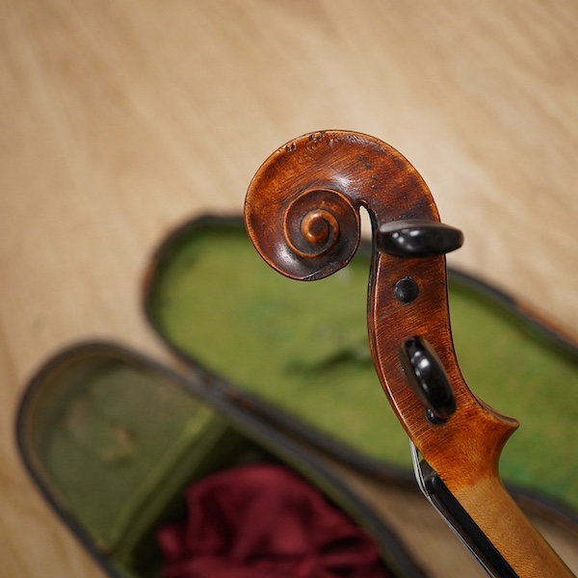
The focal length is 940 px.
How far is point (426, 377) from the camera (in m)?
0.27
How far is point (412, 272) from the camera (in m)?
0.30
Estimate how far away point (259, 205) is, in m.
0.29
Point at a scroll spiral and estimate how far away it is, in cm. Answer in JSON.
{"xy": [328, 200], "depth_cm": 29.2}
